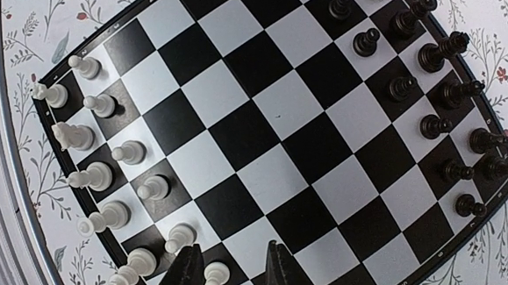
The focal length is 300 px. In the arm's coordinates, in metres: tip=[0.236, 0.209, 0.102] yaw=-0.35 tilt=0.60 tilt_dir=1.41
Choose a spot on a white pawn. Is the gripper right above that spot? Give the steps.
White pawn: pixel (216, 277)
Where the gripper would land: (249, 210)
Gap right in the picture ≈ -0.020 m
Gap up in the picture ≈ -0.041 m
Picture right, in the arm's axes = (cos(yaw), sin(yaw)) = (cos(-0.35), sin(-0.35)) = (0.939, -0.343)
Picture up, in the arm's axes = (-sin(yaw), cos(yaw)) = (0.343, 0.939)
Move = gap right × picture right + gap up × picture up = -0.020 × (0.939, -0.343) + (-0.041) × (0.343, 0.939) = (-0.033, -0.032) m
New position = tip + move = (0.236, 0.209) + (-0.033, -0.032) = (0.203, 0.177) m
Length of the move = √((-0.033)² + (-0.032)²) = 0.046 m
Lined up (within 0.02 m)? 0.046 ≥ 0.02, so no
